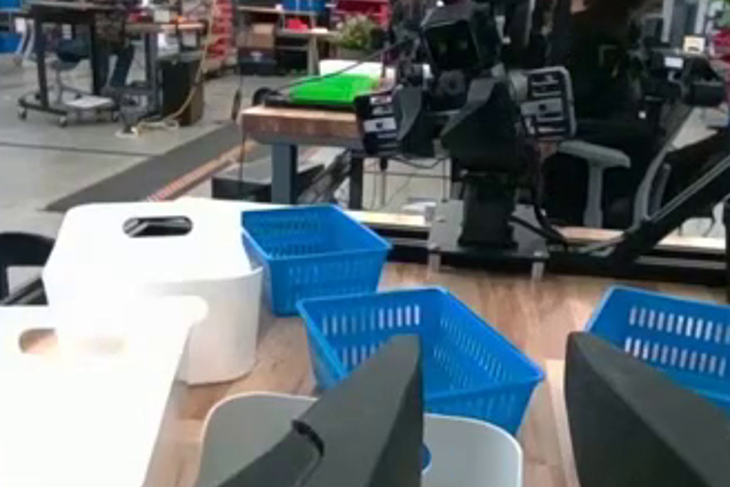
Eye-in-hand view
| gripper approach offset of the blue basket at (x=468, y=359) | 35 centimeters |
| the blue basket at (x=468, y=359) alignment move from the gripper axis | 1 centimeter to the right, 19 centimeters down |
